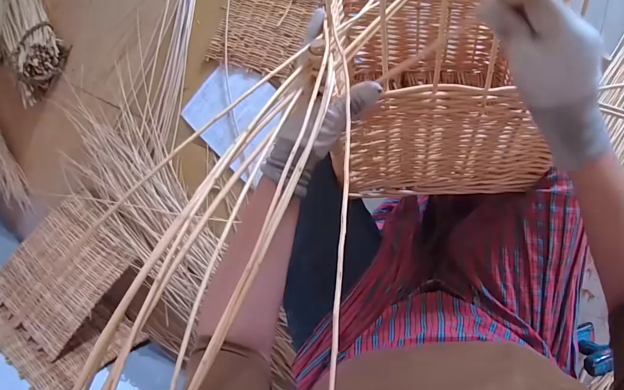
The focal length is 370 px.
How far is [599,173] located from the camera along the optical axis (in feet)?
0.74

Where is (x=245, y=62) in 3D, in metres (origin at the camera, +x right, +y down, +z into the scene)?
(-0.187, -0.345, 0.920)

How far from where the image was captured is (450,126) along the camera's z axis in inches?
16.10

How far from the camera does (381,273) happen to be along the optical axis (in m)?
0.51

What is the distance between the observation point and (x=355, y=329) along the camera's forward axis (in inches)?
18.75

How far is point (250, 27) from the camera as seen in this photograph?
90.4 cm

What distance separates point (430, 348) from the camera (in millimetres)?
267

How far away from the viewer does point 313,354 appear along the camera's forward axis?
1.608 feet

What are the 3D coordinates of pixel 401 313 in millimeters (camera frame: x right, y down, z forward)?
(120, 165, 480)

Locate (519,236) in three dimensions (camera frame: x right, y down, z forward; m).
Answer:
(0.295, 0.059, 0.463)

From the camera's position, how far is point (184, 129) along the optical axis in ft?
3.09

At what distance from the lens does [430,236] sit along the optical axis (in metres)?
0.73
